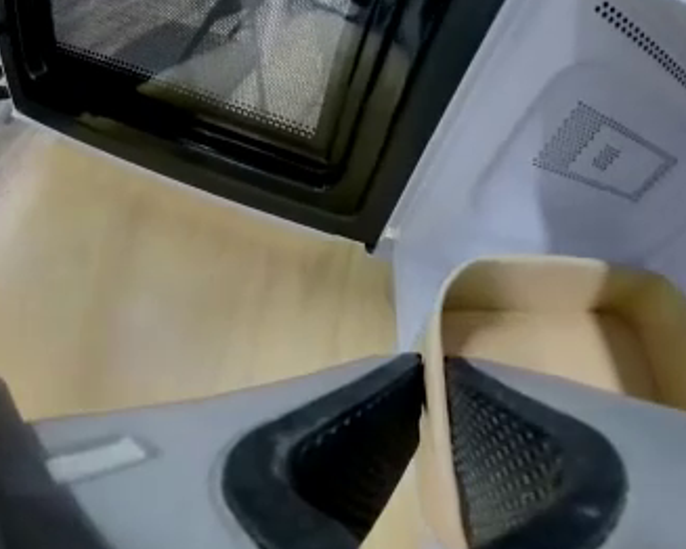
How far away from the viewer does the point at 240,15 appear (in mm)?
148

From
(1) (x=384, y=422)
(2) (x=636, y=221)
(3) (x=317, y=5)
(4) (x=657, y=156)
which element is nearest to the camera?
(1) (x=384, y=422)

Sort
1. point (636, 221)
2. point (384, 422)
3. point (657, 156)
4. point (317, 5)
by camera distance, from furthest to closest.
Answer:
point (636, 221) > point (657, 156) > point (317, 5) > point (384, 422)

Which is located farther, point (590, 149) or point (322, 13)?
point (590, 149)

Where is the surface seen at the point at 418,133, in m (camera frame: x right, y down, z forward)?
(0.041, -0.082, 0.169)

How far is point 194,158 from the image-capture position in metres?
0.228

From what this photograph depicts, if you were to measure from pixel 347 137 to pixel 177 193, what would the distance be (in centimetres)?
14.7

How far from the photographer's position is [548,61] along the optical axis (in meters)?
0.111

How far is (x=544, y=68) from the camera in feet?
0.378

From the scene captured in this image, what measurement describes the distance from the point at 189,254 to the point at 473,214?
21.3cm

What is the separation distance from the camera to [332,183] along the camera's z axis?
221 mm

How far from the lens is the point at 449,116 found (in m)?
0.155

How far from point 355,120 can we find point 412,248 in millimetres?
113

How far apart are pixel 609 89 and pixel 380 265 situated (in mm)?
211

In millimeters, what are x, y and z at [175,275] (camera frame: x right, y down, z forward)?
(-118, 4, 228)

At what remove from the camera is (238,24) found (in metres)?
0.153

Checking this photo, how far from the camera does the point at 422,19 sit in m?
0.116

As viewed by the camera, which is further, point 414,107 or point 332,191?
point 332,191

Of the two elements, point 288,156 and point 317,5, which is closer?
point 317,5

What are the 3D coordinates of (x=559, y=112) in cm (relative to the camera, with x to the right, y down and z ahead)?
(13.3, -10.1, 15.0)

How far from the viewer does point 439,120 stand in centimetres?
15.9

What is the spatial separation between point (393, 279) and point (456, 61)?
16.6 cm

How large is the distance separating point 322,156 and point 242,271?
0.327ft
